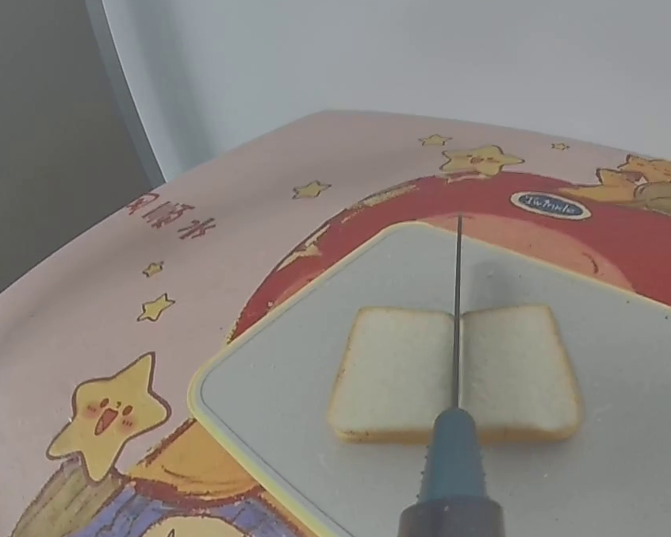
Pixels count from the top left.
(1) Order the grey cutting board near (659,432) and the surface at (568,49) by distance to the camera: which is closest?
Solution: The grey cutting board near (659,432)
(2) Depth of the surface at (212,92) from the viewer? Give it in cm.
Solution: About 79cm
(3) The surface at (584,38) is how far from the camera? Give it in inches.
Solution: About 13in
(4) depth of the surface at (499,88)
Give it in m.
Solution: About 0.41m
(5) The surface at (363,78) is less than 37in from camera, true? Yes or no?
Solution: Yes
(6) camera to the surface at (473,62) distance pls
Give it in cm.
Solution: About 42cm
